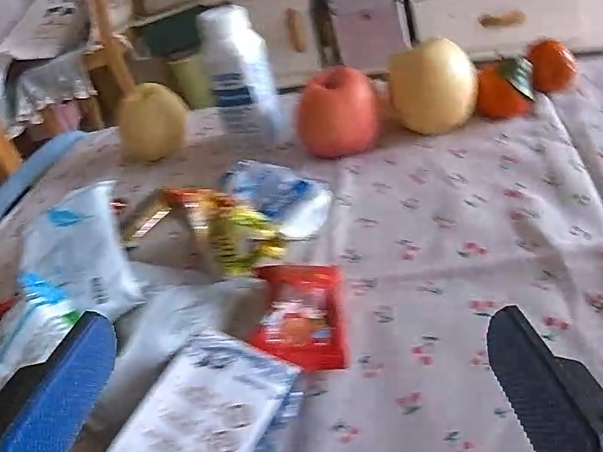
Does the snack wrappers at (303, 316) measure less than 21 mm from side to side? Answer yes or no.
no

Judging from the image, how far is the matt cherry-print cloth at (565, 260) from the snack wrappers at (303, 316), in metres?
0.158

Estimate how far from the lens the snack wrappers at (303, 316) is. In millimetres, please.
247

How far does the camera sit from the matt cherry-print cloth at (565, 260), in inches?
9.5

